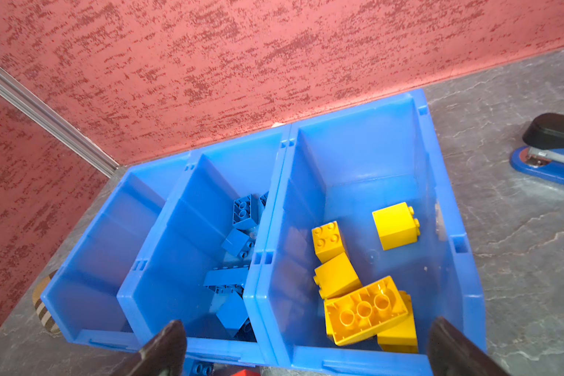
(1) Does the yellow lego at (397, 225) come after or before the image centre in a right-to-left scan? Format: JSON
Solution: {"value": "before"}
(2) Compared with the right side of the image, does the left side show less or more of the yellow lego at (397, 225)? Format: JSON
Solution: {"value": "less"}
